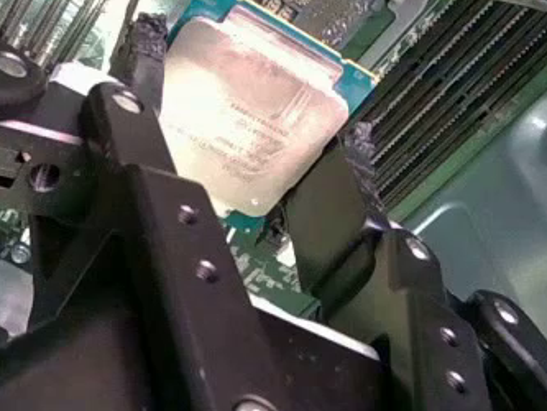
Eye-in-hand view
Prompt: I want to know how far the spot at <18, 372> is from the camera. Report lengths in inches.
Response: 2.4 inches

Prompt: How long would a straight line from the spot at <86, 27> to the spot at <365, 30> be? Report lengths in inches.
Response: 3.5 inches

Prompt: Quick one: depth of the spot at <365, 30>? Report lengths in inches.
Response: 8.2 inches

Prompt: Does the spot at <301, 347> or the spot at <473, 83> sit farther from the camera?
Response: The spot at <473, 83>

